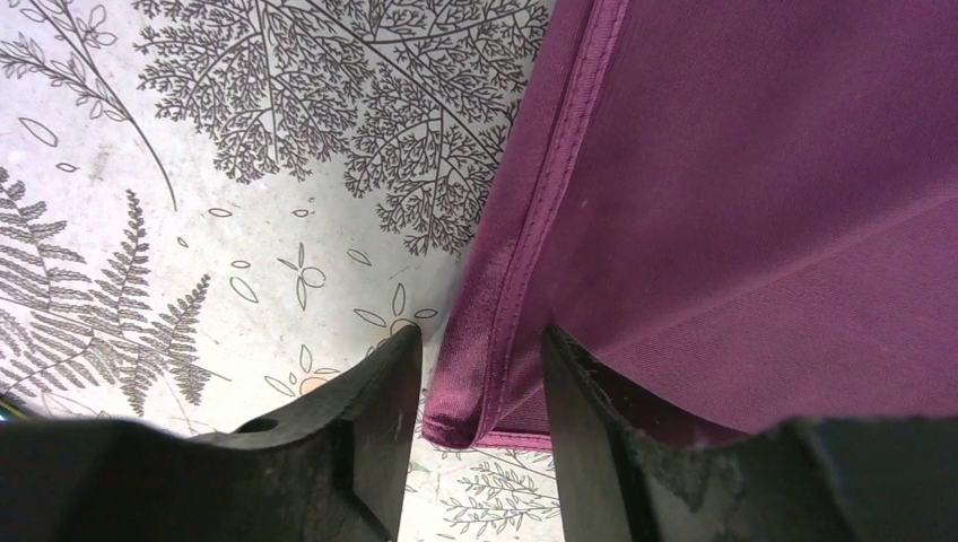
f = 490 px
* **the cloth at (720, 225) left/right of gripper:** Right
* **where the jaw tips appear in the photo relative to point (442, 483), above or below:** Above
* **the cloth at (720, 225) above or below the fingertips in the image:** Above
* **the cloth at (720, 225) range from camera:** 0.135 meters
